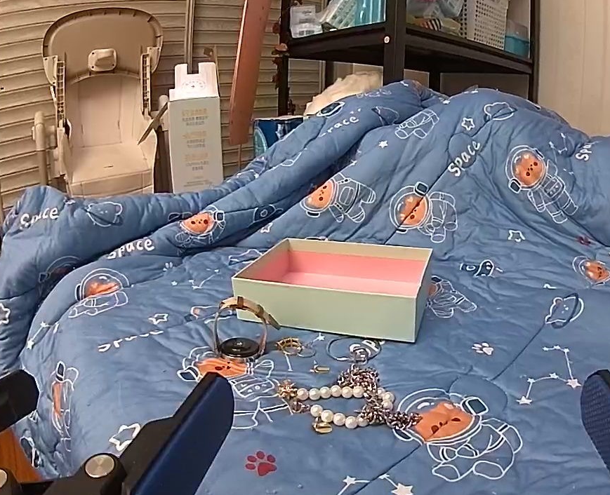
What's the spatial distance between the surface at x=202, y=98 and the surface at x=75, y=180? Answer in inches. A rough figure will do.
Looks like 30 in.

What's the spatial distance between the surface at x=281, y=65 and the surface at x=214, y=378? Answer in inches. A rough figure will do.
Looks like 52 in.

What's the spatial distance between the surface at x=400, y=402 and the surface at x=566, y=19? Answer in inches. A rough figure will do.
Looks like 61 in.

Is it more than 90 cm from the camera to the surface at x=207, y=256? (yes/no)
No

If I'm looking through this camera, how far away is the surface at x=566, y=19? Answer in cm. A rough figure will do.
The surface at x=566, y=19 sits about 119 cm away.

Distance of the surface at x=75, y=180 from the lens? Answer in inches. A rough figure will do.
The camera is 53 in from the surface at x=75, y=180.

